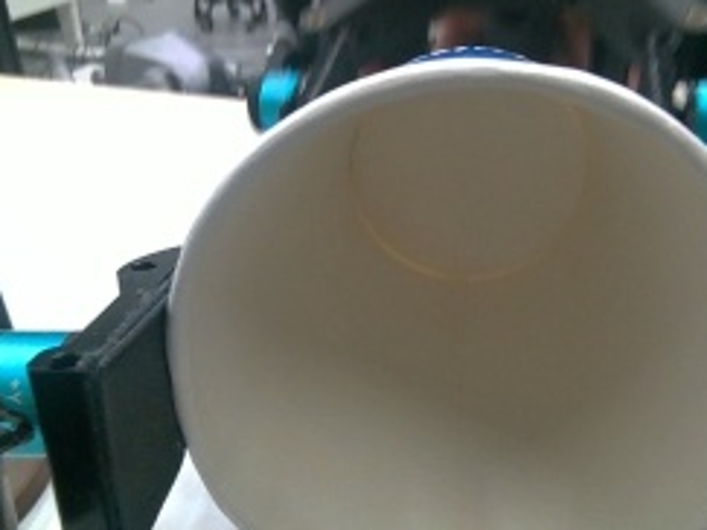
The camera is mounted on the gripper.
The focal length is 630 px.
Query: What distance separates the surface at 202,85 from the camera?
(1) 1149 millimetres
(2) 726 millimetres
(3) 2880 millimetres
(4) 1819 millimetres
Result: (4)
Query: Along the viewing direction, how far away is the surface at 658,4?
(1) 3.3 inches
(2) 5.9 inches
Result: (2)
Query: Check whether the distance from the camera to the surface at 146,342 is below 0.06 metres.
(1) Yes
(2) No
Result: (2)
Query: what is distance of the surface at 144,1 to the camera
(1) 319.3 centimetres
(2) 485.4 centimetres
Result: (1)
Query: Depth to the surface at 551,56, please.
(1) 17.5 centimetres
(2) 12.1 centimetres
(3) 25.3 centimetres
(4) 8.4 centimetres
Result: (1)
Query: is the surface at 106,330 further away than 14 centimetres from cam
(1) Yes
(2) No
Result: (2)
